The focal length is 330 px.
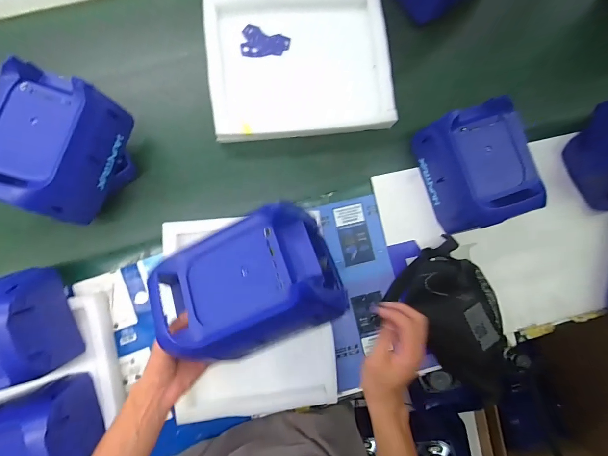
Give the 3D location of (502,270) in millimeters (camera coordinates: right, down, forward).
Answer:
(482, 104, 801)

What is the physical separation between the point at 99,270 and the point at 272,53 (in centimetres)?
54.8

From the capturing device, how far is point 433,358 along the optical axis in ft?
2.162

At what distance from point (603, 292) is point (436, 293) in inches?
14.55

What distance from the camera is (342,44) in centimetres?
68.5

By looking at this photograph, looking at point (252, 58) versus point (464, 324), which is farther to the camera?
point (252, 58)

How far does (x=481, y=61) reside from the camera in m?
0.913

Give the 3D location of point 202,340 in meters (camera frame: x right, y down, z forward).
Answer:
(-0.123, 0.135, 0.397)

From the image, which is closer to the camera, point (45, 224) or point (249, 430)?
point (249, 430)

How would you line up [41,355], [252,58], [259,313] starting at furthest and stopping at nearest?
[252,58] → [41,355] → [259,313]

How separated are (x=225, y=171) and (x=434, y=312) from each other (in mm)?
500

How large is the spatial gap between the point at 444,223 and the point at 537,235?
276 millimetres

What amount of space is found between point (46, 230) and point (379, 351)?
686 millimetres

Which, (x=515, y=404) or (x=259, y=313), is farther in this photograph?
(x=515, y=404)

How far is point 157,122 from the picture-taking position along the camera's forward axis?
68.2 cm

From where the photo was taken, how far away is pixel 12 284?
504 mm

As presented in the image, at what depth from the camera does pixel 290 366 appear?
24.59 inches

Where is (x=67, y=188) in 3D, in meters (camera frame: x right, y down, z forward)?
(-0.371, -0.063, 0.516)

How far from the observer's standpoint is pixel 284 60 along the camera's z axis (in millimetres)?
675

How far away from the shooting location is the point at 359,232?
0.663 meters

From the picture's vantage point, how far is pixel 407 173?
0.666m

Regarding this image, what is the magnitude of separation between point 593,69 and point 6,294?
114.5cm

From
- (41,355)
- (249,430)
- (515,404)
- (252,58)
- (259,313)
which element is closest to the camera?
(259,313)
